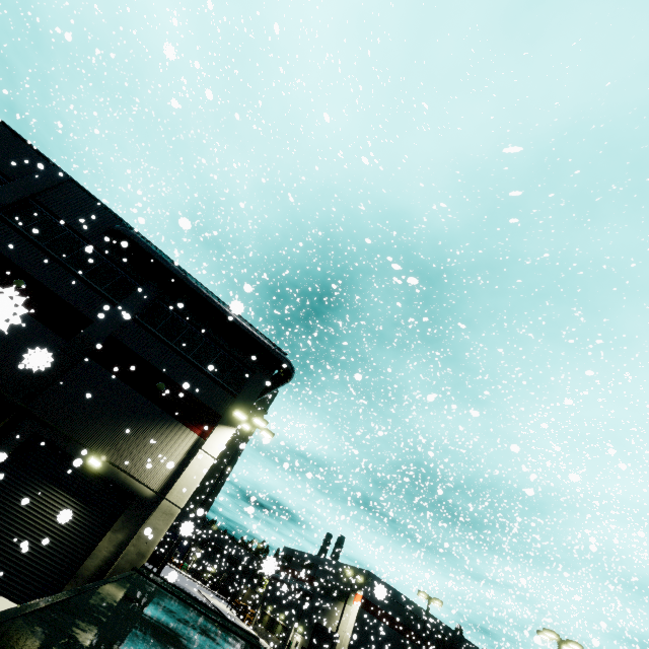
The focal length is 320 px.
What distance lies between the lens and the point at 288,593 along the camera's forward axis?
46625 millimetres

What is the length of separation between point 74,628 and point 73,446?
53.8 feet

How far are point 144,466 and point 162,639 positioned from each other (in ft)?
51.3

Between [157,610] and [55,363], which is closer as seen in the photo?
[157,610]

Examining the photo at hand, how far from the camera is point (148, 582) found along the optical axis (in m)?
3.81

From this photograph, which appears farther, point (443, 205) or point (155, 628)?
point (443, 205)

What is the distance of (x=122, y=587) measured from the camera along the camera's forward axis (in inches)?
109

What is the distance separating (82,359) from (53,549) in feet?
25.3

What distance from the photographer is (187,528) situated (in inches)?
131

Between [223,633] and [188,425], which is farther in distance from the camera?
[188,425]

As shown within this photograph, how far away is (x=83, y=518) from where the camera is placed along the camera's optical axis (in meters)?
13.6

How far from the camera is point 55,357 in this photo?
48.5ft

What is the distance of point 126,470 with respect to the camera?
14711mm

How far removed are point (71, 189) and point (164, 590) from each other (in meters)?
21.9

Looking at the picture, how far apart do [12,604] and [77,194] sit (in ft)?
61.9

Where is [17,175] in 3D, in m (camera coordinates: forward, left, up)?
(17.16, 16.22, 7.85)

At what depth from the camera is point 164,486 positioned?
15234mm

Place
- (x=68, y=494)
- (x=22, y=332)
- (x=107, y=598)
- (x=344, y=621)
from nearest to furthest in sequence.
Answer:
(x=107, y=598), (x=68, y=494), (x=22, y=332), (x=344, y=621)

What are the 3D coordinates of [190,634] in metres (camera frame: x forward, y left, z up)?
(2.66, 1.10, -2.54)

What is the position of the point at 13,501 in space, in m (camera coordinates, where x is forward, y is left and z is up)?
(12.74, 12.20, -6.95)

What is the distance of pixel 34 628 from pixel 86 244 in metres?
20.9

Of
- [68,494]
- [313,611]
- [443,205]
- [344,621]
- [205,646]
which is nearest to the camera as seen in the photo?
[205,646]

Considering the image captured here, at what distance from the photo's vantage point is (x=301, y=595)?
43.0 metres
